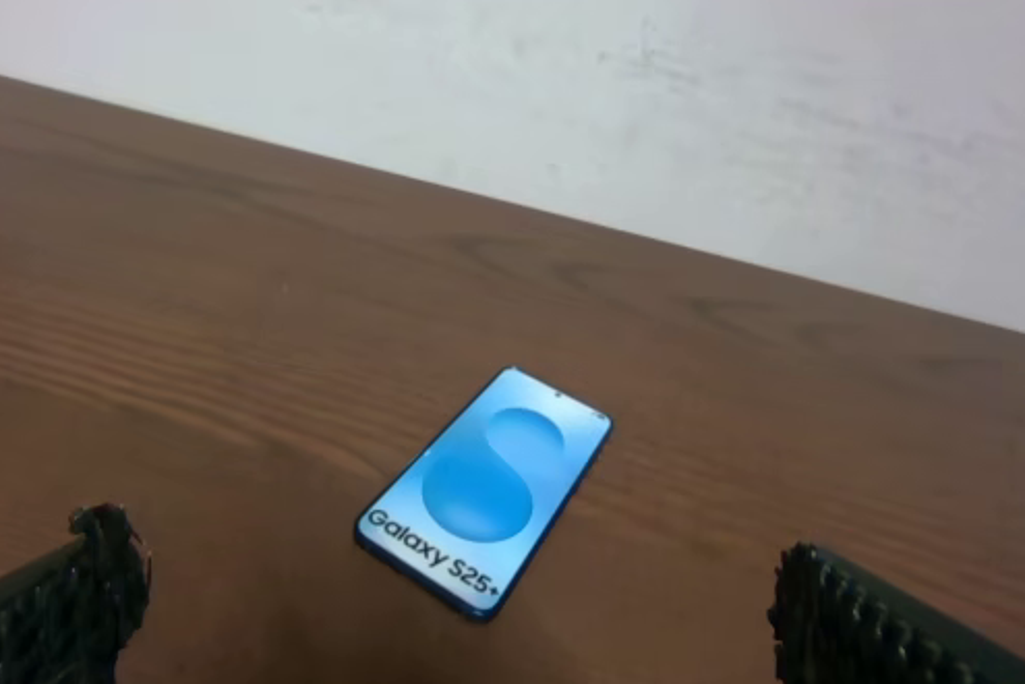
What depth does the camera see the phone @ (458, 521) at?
Estimated at 31.4 cm.
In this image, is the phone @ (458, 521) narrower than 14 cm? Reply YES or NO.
YES
